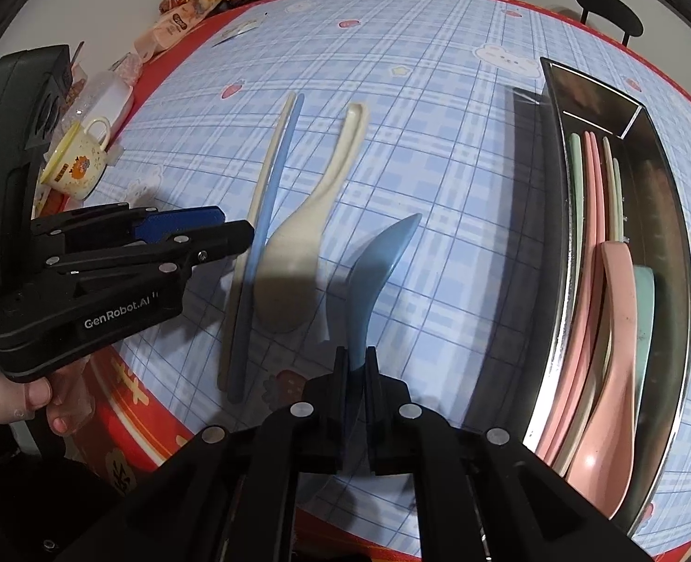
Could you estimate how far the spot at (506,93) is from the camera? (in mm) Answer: 160 millimeters.
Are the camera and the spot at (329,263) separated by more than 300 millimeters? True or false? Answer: False.
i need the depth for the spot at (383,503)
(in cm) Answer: 10.8 centimeters.
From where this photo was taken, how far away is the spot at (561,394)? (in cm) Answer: 9.6 centimeters.
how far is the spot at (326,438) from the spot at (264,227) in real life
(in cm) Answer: 12.9 centimeters.
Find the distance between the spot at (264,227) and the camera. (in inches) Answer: 6.5 inches.
